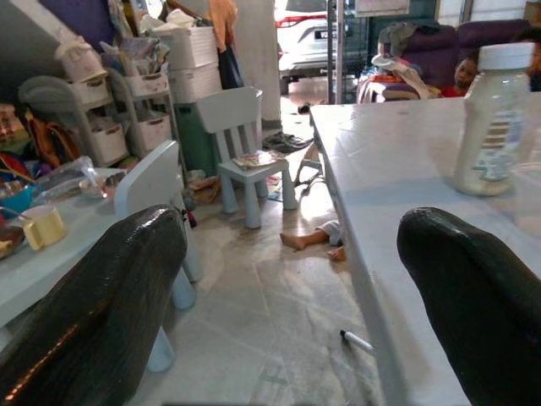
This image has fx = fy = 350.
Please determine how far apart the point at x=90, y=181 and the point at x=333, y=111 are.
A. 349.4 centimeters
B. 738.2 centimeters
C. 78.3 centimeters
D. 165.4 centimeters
C.
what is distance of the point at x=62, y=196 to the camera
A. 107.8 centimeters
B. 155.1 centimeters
A.
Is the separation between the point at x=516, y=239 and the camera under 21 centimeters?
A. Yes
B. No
B.
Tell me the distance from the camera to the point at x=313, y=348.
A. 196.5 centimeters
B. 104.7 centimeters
B.
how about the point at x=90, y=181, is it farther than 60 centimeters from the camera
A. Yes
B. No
A.
